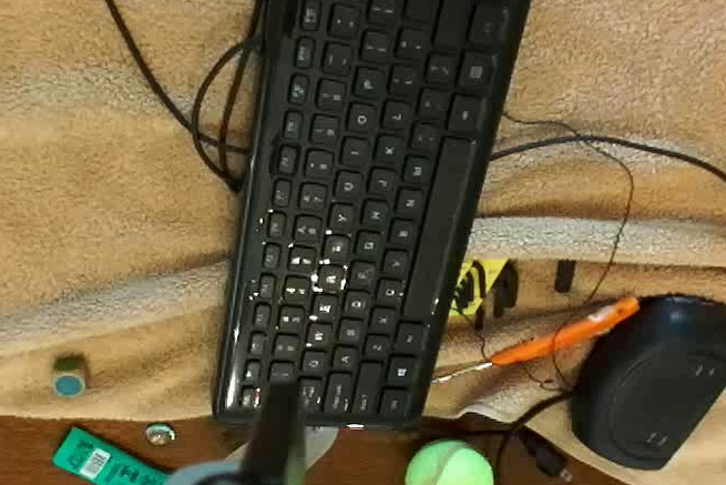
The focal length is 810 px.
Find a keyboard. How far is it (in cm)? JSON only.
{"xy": [400, 0], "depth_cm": 42.3}
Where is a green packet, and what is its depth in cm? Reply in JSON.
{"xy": [90, 458], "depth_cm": 55.6}
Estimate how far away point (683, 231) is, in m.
0.530
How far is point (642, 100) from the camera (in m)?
0.500
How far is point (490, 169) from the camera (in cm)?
50.0
